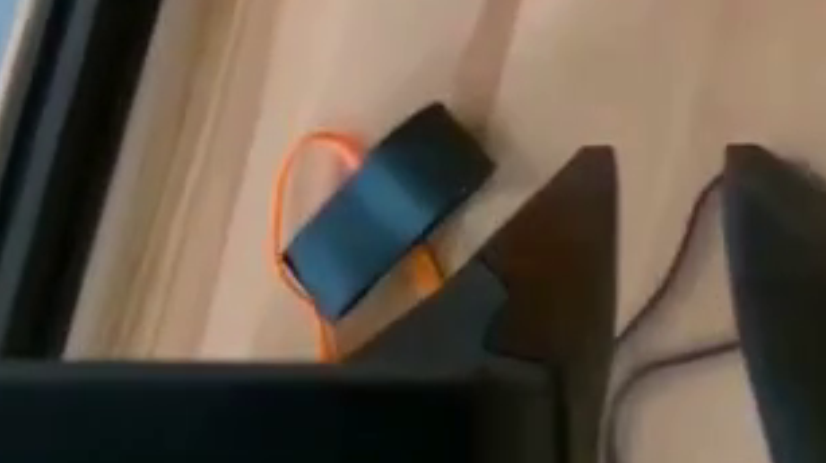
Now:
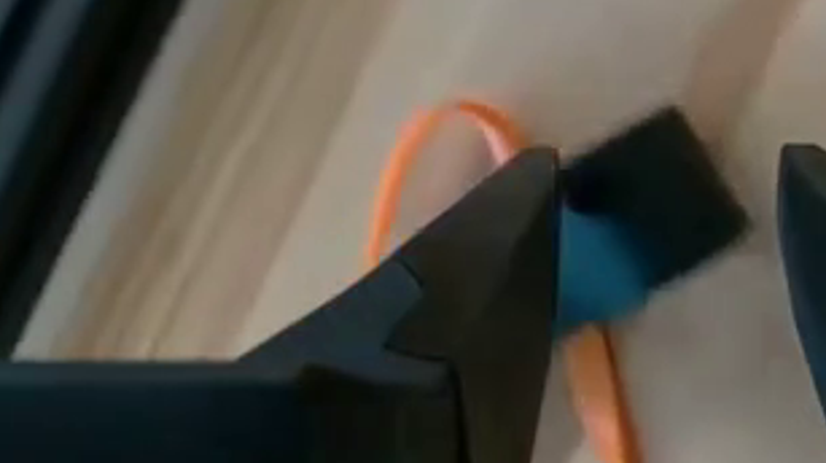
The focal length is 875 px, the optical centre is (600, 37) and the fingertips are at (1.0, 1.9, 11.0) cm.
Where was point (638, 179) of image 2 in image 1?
[423, 150]
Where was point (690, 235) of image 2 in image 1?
[462, 180]
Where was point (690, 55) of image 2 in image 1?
[455, 68]
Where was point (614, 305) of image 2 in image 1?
[421, 235]
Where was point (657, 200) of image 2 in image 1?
[438, 161]
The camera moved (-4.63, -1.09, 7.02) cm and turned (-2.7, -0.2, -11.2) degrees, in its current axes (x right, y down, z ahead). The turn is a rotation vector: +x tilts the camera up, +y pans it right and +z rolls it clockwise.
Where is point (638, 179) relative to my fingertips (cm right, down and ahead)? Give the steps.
Match in image 1: (423, 150)
Lens distortion: small
Corrected for the turn = (423, 150) rotated by (2.7, 0.2, 11.2) degrees = (412, 73)
Parallax in x = 412 - 638 = -226 px
Pixels from centre = 412 - 600 = -188 px
Depth = (focal length * move right - pixels from centre * move ahead) / parallax = (875 * (-4.63) - (-188) * 7.02) / (-226) = (-4051.25 - (-1319.76)) / (-226) = -2731.49 / (-226) = 12.1 cm
Right of the camera = (x - centre x) * depth / focal length = (638 - 600) * 12.1 / 875 = 0.5 cm
Down from the camera = (y - centre y) * depth / focal length = (179 - 37) * 12.1 / 875 = 2.0 cm
Offset = (right, down, depth) - fingertips = (0.5, 2.0, 12.1) - (1.0, 1.9, 11.0) = (-0.5, 0.1, 1.1) cm
Would the fingertips close on that exact spot? maybe
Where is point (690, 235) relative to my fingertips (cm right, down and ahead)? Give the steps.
Match in image 1: (462, 180)
Lens distortion: small
Corrected for the turn = (462, 180) rotated by (2.7, 0.2, 11.2) degrees = (445, 109)
Parallax in x = 445 - 690 = -245 px
Pixels from centre = 445 - 600 = -155 px
Depth = (focal length * move right - pixels from centre * move ahead) / parallax = (875 * (-4.63) - (-155) * 7.02) / (-245) = (-4051.25 - (-1088.1)) / (-245) = -2963.15 / (-245) = 12.1 cm
Right of the camera = (x - centre x) * depth / focal length = (690 - 600) * 12.1 / 875 = 1.2 cm
Down from the camera = (y - centre y) * depth / focal length = (235 - 37) * 12.1 / 875 = 2.7 cm
Offset = (right, down, depth) - fingertips = (1.2, 2.7, 12.1) - (1.0, 1.9, 11.0) = (0.2, 0.8, 1.1) cm
Would the fingertips close on that exact spot? maybe
